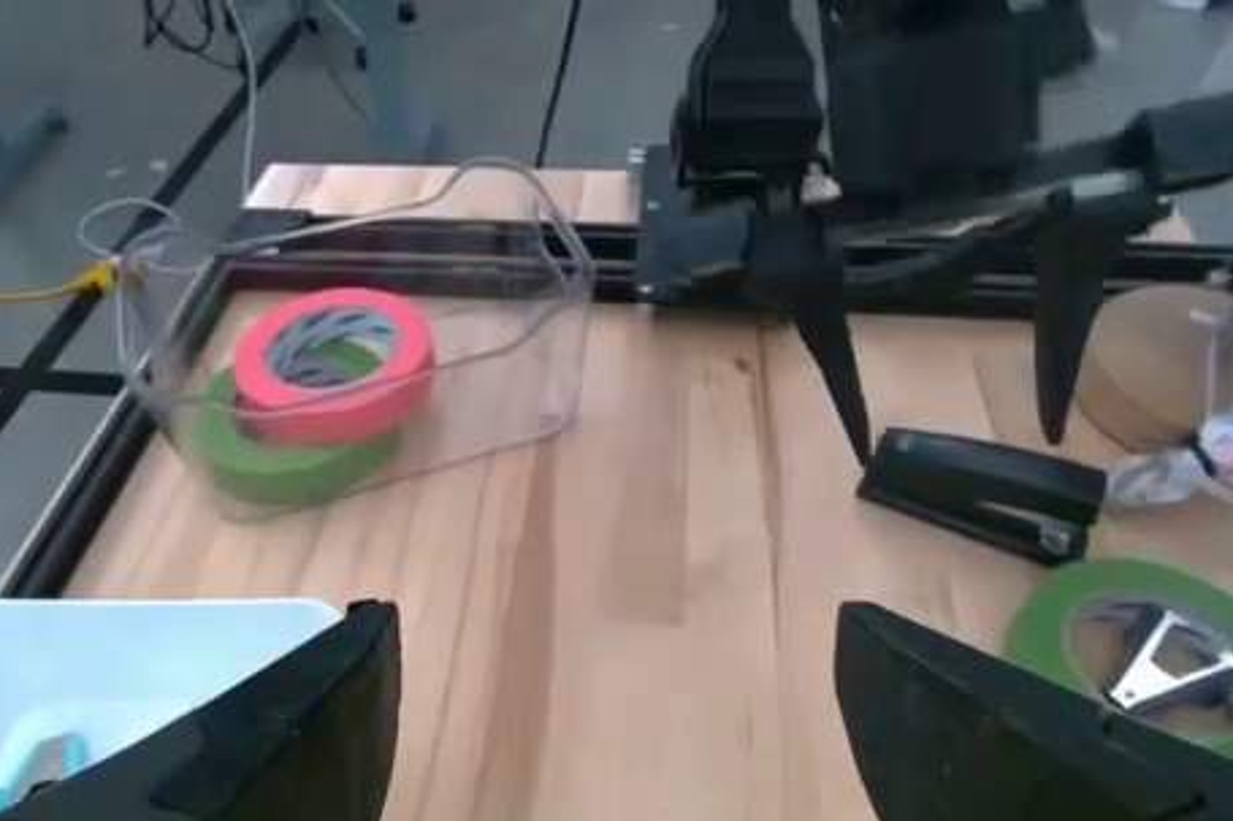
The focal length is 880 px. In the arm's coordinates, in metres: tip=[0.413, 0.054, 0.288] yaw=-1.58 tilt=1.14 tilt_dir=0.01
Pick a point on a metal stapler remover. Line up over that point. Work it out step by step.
Metal stapler remover: pixel (1150, 659)
Going straight down, the gripper lands: below the image
Gap right in the image ~ 0.259 m
Gap up in the image ~ 0.171 m
Image right, in the arm's axes = (cos(yaw), sin(yaw)) = (cos(-1.58), sin(-1.58)) = (-0.009, -1.000)
Image up, in the arm's axes = (-sin(yaw), cos(yaw)) = (1.000, -0.009)
Move = gap right * image right + gap up * image up = 0.259 * (-0.009, -1.000) + 0.171 * (1.000, -0.009) = (0.169, -0.261) m
Target = tip + move = (0.413, 0.054) + (0.169, -0.261) = (0.582, -0.207) m
Length of the move = sqrt(0.169**2 + (-0.261)**2) = 0.311 m
Already lined up (within 0.02 m)? 0.311 >= 0.02, so no
